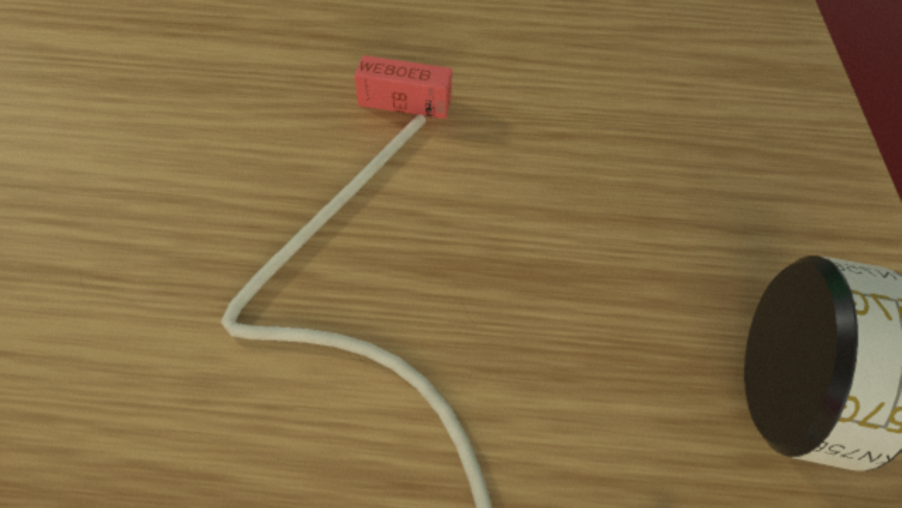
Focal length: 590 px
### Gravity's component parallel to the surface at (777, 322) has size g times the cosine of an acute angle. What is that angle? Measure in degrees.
0

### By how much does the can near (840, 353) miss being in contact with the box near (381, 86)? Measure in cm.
20.9

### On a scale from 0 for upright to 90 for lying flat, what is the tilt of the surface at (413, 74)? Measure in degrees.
90

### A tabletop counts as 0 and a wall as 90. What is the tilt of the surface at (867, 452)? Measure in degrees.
78

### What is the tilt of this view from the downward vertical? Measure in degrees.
34

